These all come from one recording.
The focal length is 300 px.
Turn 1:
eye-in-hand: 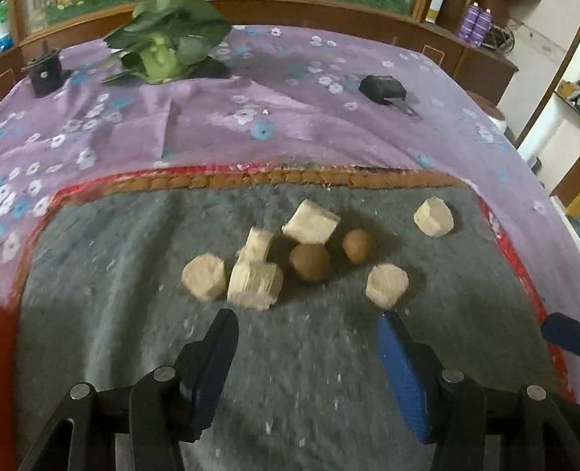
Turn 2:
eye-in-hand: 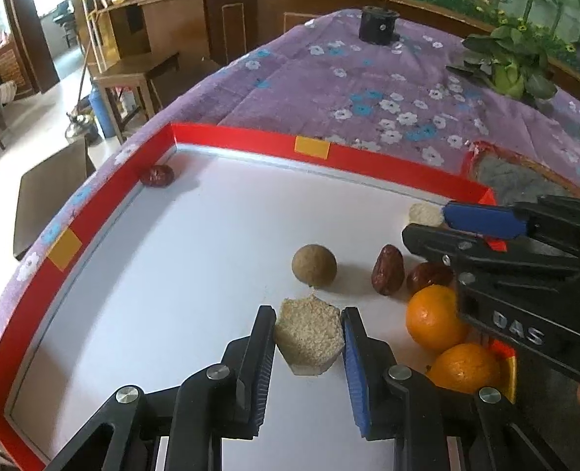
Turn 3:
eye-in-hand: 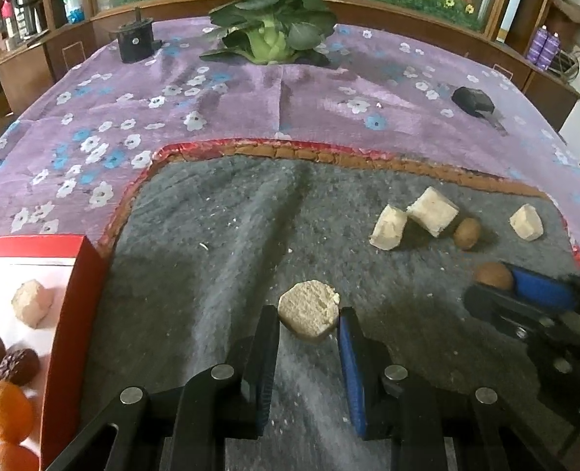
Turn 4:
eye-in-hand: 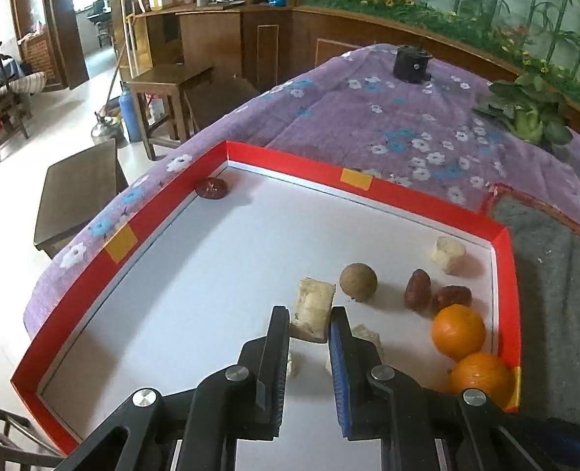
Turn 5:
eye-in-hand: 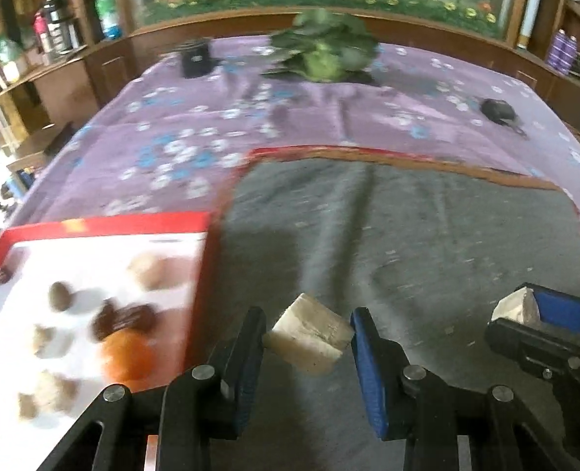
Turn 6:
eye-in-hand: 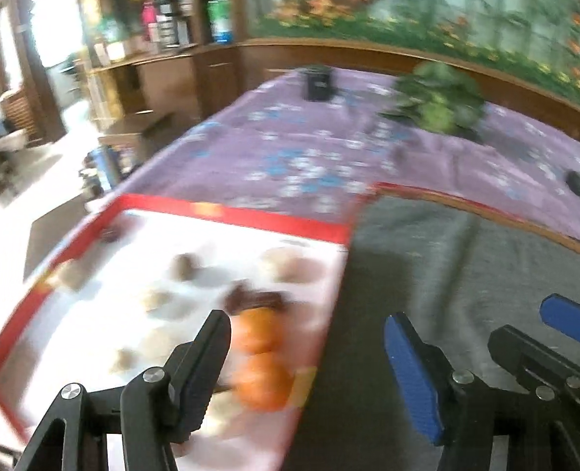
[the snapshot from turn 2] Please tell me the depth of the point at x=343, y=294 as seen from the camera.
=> 0.155m.
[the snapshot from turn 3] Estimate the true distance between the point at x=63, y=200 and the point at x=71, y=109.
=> 0.178m.
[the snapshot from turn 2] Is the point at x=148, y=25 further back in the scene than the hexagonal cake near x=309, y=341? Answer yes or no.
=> Yes.
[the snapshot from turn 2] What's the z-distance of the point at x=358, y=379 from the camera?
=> 0.076m.
